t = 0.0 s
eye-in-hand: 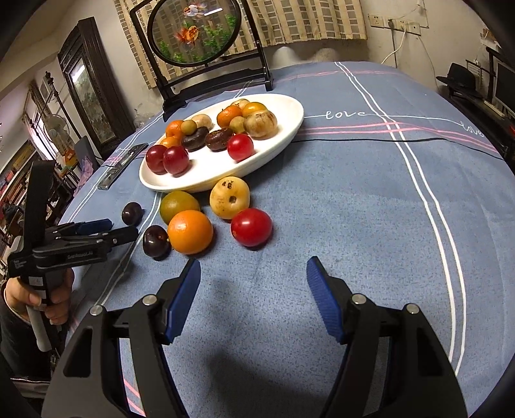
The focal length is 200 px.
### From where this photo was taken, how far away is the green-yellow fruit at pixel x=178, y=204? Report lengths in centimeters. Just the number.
17.6

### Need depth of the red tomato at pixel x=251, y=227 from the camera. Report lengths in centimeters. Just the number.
14.3

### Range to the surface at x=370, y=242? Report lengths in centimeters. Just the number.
12.7

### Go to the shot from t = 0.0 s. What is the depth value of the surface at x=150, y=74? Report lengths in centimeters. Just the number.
101.4

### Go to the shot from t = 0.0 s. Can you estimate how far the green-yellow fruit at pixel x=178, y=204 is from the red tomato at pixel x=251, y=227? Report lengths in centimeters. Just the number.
7.8

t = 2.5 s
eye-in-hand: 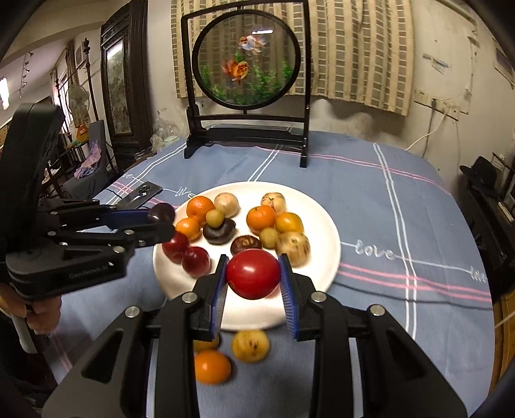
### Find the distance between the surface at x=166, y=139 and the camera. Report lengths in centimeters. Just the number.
131.4

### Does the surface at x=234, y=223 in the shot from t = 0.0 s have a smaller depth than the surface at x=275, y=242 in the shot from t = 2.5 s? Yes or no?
yes

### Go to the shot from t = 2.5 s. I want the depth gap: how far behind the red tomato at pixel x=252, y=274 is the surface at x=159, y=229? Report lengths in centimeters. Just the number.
5.2

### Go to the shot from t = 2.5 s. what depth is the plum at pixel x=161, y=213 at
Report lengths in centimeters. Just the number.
16.3

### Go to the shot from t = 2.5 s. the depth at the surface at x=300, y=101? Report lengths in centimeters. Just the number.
95.2

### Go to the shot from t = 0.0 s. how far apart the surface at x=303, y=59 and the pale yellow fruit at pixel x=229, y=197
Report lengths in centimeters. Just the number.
114.4

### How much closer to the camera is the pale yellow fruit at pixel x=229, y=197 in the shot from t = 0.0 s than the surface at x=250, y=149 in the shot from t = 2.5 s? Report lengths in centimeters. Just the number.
38.7

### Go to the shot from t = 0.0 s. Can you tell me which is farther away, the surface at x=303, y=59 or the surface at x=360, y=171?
surface at x=303, y=59

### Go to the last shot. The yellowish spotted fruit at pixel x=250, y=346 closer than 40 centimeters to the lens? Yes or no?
yes

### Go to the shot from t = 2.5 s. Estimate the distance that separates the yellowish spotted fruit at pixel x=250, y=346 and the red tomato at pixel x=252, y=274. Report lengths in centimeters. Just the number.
10.5

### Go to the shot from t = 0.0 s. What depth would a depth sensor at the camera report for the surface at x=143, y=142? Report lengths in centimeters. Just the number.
45.0

